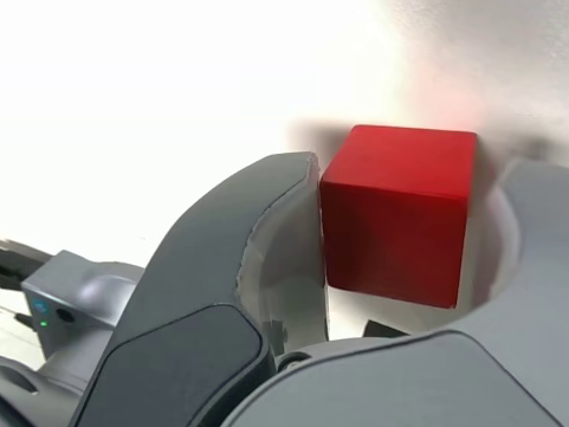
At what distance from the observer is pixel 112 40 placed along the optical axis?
0.177m

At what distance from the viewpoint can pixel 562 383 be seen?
0.182ft

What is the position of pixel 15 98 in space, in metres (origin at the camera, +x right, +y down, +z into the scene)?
(-0.122, -0.052, 0.214)

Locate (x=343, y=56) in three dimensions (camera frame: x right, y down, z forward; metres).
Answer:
(0.019, -0.051, 0.146)

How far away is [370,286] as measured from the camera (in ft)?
0.437

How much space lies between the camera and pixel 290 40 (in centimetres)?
15.0

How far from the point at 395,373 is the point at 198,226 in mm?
52

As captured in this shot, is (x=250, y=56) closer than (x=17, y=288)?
Yes

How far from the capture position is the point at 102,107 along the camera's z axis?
19.8 centimetres

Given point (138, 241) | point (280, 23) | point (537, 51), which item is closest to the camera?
point (537, 51)

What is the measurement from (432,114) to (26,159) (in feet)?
0.646

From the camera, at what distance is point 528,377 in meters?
0.057

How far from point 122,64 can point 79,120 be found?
0.133ft

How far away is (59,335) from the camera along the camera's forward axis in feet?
0.846

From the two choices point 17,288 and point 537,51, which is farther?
point 17,288

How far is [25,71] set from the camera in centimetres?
20.3

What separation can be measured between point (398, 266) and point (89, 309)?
0.580 ft

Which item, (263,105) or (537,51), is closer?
(537,51)

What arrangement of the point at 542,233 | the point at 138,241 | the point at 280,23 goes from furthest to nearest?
1. the point at 138,241
2. the point at 280,23
3. the point at 542,233

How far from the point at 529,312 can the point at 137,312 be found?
6.2 cm

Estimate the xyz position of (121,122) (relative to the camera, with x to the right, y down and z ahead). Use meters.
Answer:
(-0.069, -0.039, 0.198)

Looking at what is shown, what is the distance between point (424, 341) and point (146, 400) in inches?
1.56

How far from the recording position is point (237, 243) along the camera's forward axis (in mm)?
90
